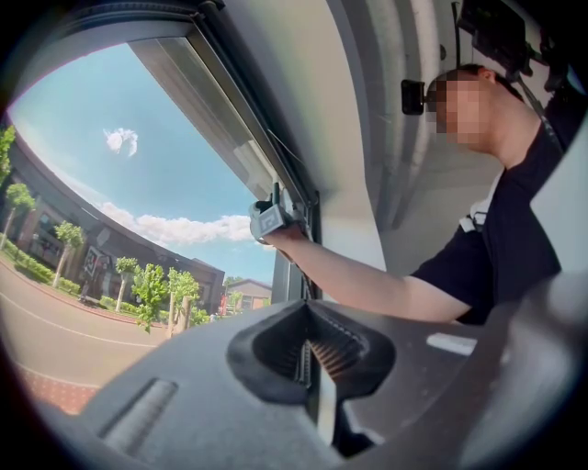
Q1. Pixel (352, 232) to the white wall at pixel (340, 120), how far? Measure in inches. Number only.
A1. 17.1

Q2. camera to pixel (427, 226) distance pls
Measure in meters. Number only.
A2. 1.281

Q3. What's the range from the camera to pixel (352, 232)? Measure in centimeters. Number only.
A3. 56.1

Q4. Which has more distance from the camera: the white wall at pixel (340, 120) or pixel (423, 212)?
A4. pixel (423, 212)

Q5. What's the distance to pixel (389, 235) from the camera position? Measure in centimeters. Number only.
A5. 142.5

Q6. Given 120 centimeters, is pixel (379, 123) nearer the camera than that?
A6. Yes

